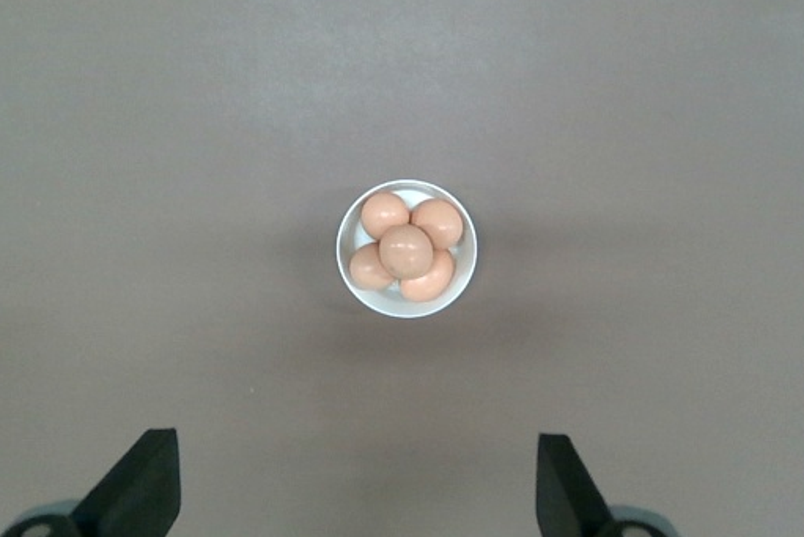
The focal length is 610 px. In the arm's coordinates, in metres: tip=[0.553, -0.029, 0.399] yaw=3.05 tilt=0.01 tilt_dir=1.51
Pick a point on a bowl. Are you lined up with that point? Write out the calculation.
Bowl: pixel (387, 301)
Where the gripper would land: (386, 243)
Gap right in the image ≈ 0.000 m
Gap up in the image ≈ -0.056 m
Image right, in the arm's axes = (cos(yaw), sin(yaw)) = (cos(3.05), sin(3.05)) = (-0.996, 0.091)
Image up, in the arm's axes = (-sin(yaw), cos(yaw)) = (-0.091, -0.996)
Move = gap right · image right + gap up · image up = 0.000 · (-0.996, 0.091) + (-0.056) · (-0.091, -0.996) = (0.005, 0.056) m
New position = tip + move = (0.553, -0.029) + (0.005, 0.056) = (0.558, 0.027) m
Length of the move = √(0.005² + 0.056²) = 0.056 m
Lined up (within 0.02 m)? 0.056 ≥ 0.02, so no
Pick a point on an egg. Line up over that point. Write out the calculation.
Egg: pixel (405, 246)
Where the gripper would land: (386, 243)
Gap right in the image ≈ 0.015 m
Gap up in the image ≈ -0.002 m
Image right, in the arm's axes = (cos(yaw), sin(yaw)) = (cos(3.05), sin(3.05)) = (-0.996, 0.091)
Image up, in the arm's axes = (-sin(yaw), cos(yaw)) = (-0.091, -0.996)
Move = gap right · image right + gap up · image up = 0.015 · (-0.996, 0.091) + (-0.002) · (-0.091, -0.996) = (-0.015, 0.003) m
New position = tip + move = (0.553, -0.029) + (-0.015, 0.003) = (0.538, -0.026) m
Length of the move = √((-0.015)² + 0.003²) = 0.015 m
Already lined up (within 0.02 m)? 0.015 < 0.02, so yes
